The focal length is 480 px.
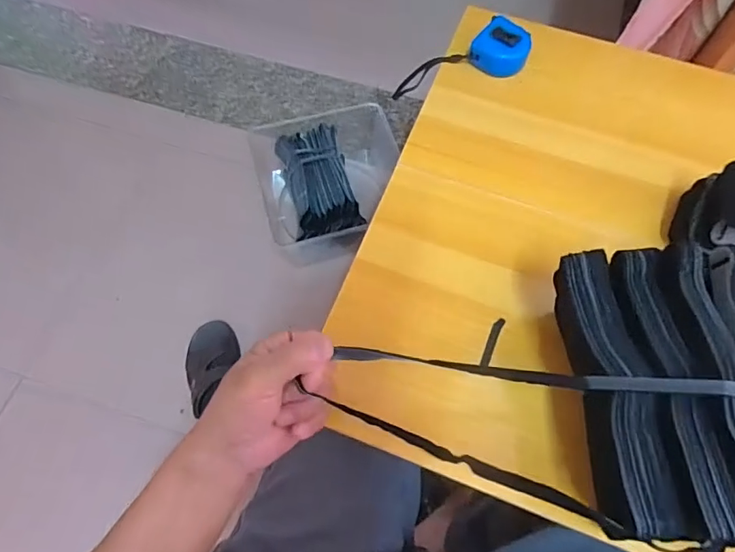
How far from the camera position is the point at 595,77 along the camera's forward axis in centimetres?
59.9

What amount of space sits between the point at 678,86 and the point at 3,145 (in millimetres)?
1369

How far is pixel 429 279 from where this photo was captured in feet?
1.619

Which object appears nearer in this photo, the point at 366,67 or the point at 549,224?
the point at 549,224

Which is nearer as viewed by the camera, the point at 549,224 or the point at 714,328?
the point at 714,328

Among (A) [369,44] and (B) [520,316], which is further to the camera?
(A) [369,44]

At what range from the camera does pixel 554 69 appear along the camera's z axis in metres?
0.611

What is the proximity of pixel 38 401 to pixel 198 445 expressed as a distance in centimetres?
82.9

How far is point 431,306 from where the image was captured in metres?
0.484

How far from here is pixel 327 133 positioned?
101.7cm

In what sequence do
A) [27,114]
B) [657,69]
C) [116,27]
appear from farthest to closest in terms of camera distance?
[116,27] → [27,114] → [657,69]

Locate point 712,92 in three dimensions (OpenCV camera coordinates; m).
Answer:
(0.402, -0.214, 0.556)

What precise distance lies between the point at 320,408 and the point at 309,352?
0.062 meters

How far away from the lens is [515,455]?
42.9 cm

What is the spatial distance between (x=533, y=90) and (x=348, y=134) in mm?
642

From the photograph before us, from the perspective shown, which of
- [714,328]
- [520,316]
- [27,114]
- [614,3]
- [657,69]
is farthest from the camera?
[614,3]

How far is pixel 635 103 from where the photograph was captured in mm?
588

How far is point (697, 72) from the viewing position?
22.24 inches

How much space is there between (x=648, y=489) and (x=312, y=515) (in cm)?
32.1

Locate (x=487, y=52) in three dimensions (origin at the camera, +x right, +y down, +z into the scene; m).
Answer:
(0.150, -0.278, 0.593)

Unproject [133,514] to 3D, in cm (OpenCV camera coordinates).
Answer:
(-15.8, 16.1, 32.6)

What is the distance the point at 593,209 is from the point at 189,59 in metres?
1.163

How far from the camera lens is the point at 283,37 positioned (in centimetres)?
153.7
